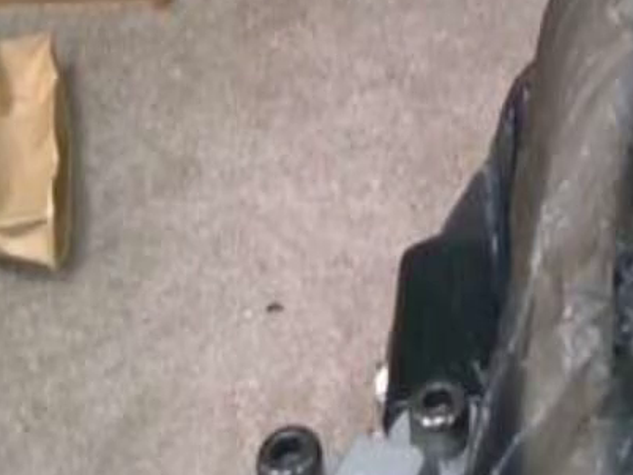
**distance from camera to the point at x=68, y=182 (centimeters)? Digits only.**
78.9

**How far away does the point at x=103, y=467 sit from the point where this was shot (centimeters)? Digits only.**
63.5

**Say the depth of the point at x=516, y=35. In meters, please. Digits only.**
0.879

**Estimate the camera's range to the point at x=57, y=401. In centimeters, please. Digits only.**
66.9

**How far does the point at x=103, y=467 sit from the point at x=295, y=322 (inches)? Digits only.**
6.6

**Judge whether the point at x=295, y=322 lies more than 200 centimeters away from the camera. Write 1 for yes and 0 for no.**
0

